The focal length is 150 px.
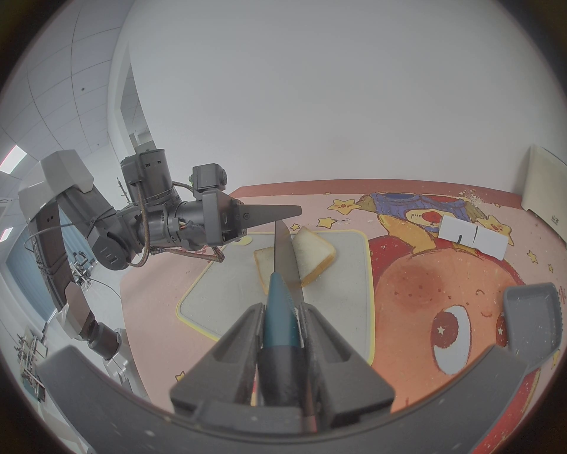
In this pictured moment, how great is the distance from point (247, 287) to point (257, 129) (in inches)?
19.72

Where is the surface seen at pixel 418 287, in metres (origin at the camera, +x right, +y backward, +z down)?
(0.149, -0.128, 0.066)

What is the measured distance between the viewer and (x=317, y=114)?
0.356m

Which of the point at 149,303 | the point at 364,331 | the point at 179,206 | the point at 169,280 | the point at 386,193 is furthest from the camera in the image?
the point at 386,193

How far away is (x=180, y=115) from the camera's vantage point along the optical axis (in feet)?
1.940

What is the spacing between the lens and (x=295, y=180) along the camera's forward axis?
524mm

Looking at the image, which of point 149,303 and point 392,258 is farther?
point 149,303

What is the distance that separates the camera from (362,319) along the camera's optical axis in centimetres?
12.3

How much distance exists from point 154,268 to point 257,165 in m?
0.482

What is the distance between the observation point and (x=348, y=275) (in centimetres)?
16.9

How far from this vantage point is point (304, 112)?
369 mm

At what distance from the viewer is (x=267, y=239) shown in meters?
0.281

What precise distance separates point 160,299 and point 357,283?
31.6 centimetres

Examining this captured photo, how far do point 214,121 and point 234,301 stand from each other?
2.220 feet

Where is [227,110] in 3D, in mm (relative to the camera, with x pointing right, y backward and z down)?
(-210, -473, -442)

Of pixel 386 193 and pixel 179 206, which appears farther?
pixel 386 193

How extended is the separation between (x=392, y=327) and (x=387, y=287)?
47 millimetres

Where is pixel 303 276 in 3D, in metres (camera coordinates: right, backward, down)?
(0.024, -0.173, 0.058)

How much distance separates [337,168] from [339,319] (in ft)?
1.336

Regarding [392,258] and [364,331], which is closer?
[364,331]

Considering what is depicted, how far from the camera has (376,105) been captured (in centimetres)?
27.1

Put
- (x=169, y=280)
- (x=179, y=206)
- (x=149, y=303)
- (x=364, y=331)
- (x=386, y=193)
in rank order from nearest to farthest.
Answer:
(x=364, y=331), (x=179, y=206), (x=149, y=303), (x=169, y=280), (x=386, y=193)

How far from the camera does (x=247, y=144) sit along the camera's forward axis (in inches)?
20.76
